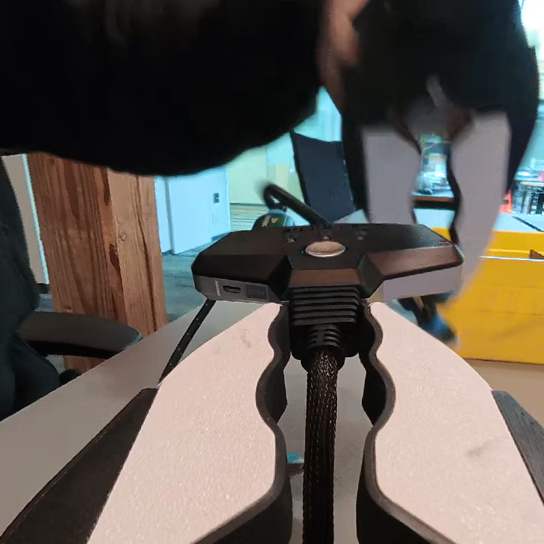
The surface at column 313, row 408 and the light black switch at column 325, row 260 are 2.4 in apart.
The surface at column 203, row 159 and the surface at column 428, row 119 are 8.9 in apart.
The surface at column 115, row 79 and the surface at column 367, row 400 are 14.0 in apart.
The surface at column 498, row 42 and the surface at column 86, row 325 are 21.3 in apart.
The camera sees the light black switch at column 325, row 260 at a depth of 6.2 in.
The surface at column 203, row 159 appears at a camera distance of 16.4 in.
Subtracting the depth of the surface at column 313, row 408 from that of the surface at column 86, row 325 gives 19.2 in.
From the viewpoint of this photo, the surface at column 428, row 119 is 9.4 in away.
